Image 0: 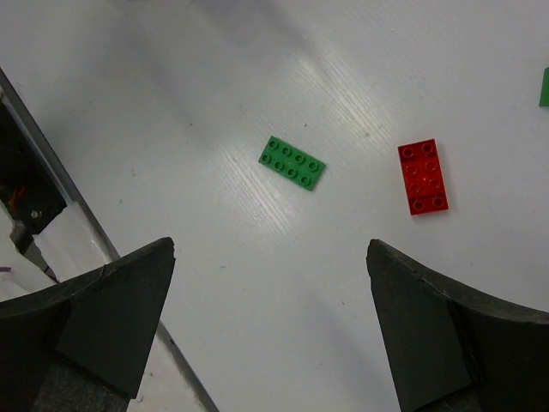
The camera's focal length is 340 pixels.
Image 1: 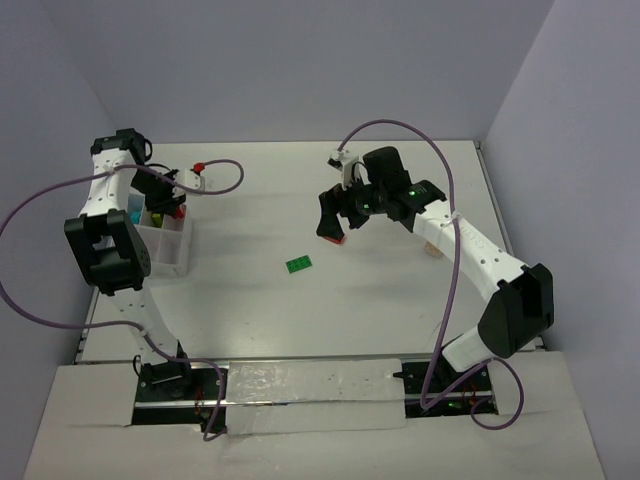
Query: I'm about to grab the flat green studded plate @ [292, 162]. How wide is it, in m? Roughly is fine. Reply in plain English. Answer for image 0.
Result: Just about 0.03 m.
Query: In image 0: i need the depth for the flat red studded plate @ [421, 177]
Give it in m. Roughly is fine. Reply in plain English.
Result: Roughly 0.30 m from the viewpoint.
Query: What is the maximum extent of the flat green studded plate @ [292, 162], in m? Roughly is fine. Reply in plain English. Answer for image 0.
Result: About 0.07 m, I think.
